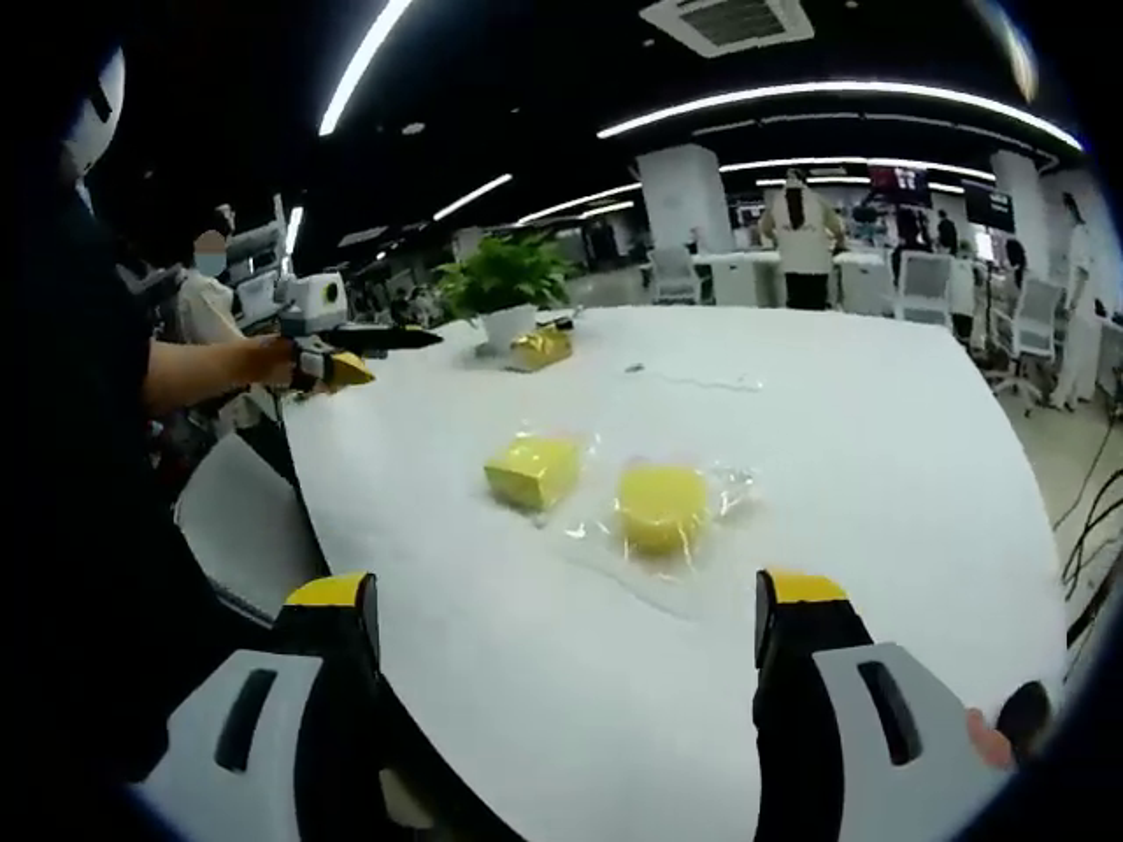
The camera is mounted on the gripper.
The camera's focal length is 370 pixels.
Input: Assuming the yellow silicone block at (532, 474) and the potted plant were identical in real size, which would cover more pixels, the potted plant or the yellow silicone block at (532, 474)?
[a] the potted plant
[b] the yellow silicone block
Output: b
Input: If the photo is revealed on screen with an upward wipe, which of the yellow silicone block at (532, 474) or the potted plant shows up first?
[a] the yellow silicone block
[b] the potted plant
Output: a
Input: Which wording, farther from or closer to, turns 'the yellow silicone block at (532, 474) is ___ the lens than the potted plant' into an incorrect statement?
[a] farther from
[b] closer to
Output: a
